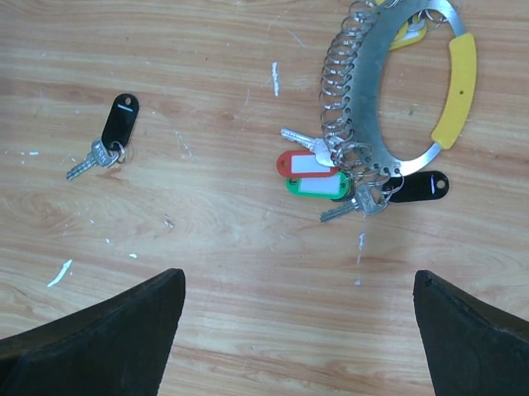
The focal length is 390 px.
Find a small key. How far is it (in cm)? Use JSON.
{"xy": [100, 156], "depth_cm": 32.1}
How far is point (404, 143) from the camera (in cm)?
29.1
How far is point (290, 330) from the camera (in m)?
0.311
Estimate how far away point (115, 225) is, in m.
0.324
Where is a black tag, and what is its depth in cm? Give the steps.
Pixel: (117, 130)
Edge pixels: (110, 148), (131, 94)
Size in the image = sqrt((131 - 110)^2 + (148 - 94)^2) = 58 px
Real size: about 4.8 cm
Distance = focal length * real size / size in the image = 390 * 4.8 / 58 = 32.3 cm
